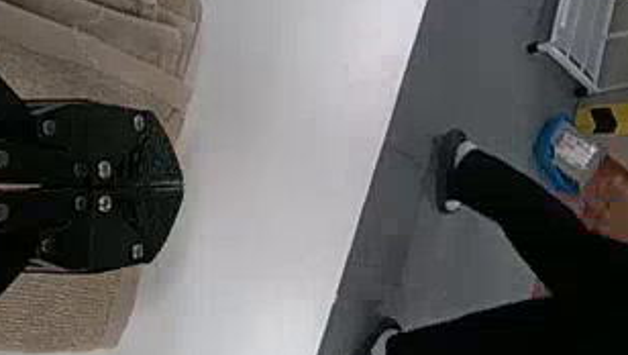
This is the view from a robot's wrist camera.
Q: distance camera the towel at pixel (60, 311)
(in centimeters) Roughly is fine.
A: Maybe 24 cm.
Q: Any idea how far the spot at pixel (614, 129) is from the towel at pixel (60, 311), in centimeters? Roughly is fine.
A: ~214 cm
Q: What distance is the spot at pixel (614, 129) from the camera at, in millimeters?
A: Maybe 1825 mm.
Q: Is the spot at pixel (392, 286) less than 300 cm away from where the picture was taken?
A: Yes
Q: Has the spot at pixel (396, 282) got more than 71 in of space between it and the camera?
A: No
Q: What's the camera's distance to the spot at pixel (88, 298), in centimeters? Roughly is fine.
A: It's roughly 25 cm from the lens.
